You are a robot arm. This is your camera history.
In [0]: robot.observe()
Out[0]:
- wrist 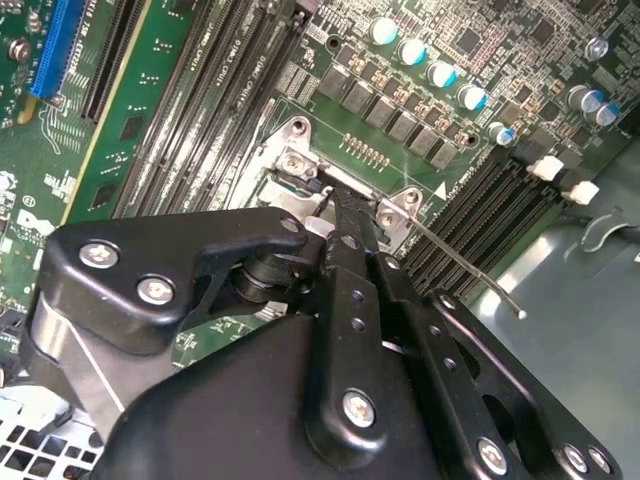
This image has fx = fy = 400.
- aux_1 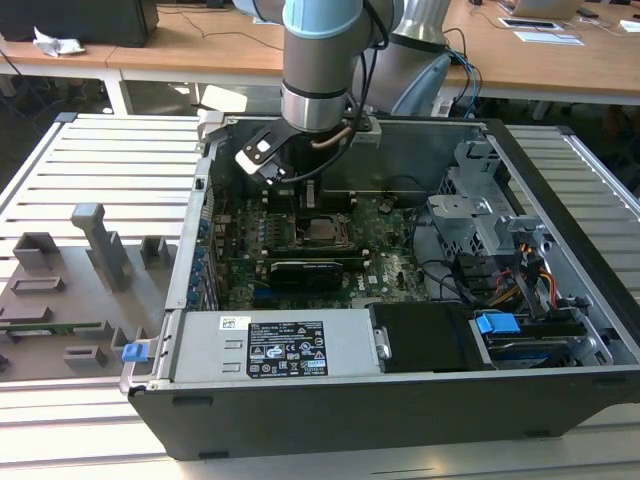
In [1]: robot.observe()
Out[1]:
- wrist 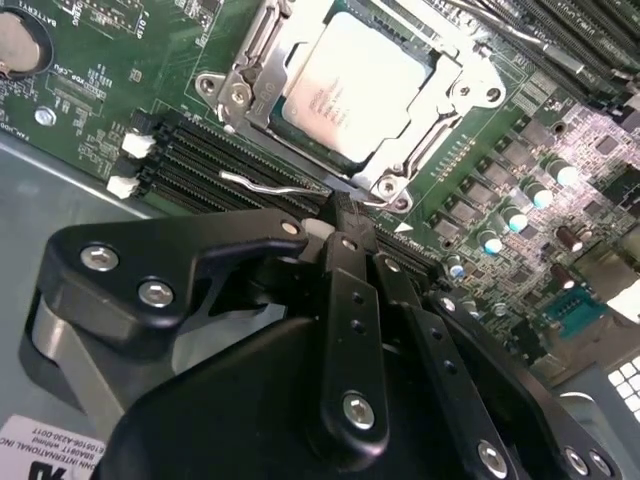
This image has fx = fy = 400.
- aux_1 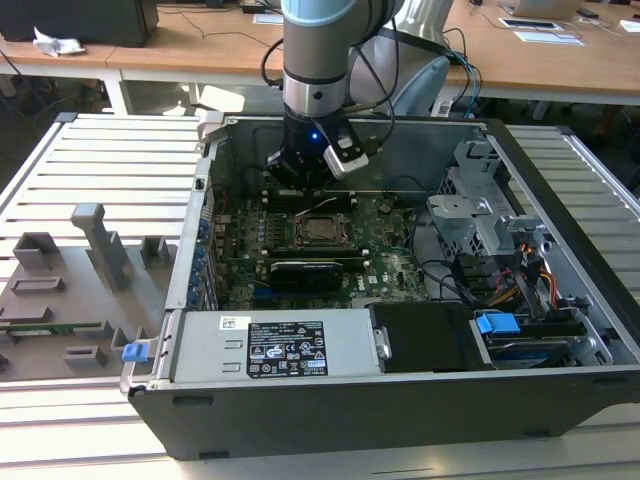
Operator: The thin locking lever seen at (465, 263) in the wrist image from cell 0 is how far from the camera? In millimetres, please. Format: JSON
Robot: {"value_mm": 184}
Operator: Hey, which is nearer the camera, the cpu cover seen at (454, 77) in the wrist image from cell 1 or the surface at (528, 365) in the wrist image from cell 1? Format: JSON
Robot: {"value": "cpu cover seen at (454, 77) in the wrist image from cell 1"}
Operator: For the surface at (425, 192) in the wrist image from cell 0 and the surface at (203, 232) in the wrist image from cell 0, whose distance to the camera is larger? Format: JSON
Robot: {"value": "surface at (425, 192) in the wrist image from cell 0"}
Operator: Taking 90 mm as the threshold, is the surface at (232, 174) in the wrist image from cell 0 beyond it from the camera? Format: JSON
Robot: {"value": true}
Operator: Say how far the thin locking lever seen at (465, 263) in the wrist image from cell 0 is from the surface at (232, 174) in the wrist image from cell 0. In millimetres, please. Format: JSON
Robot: {"value_mm": 112}
